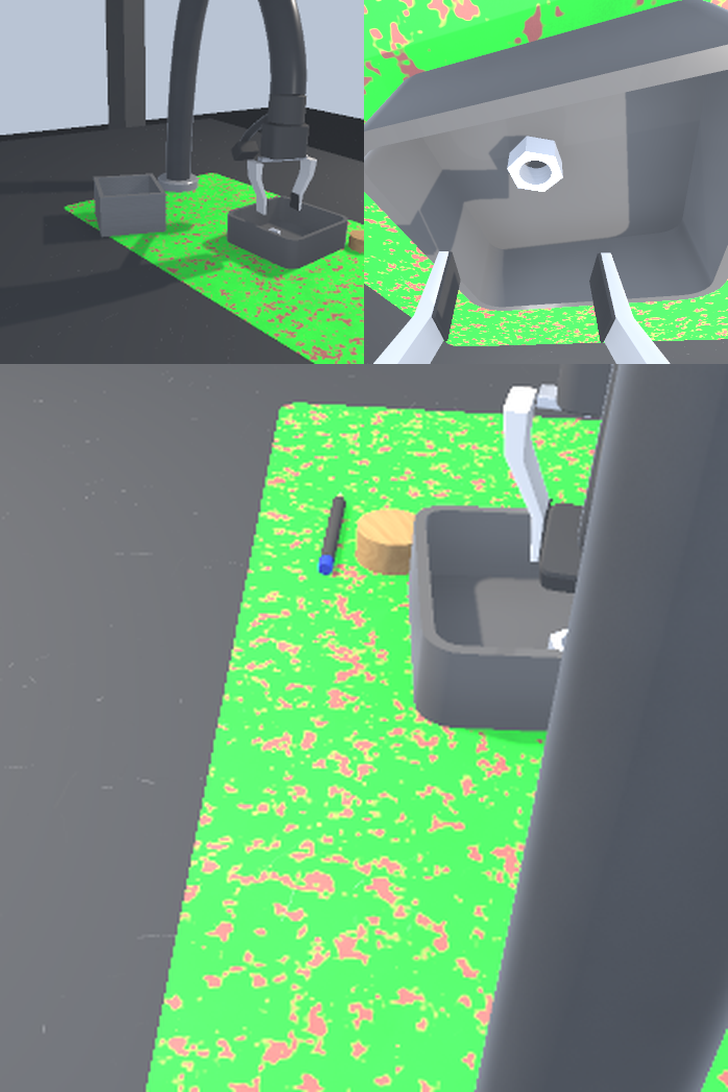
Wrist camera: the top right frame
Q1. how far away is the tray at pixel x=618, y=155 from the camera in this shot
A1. 149 mm

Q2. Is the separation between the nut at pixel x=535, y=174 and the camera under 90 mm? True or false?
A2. false

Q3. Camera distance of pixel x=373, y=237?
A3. 209 mm

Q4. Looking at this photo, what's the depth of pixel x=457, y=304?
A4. 297 mm

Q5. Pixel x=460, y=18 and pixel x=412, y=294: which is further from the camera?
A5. pixel x=412, y=294

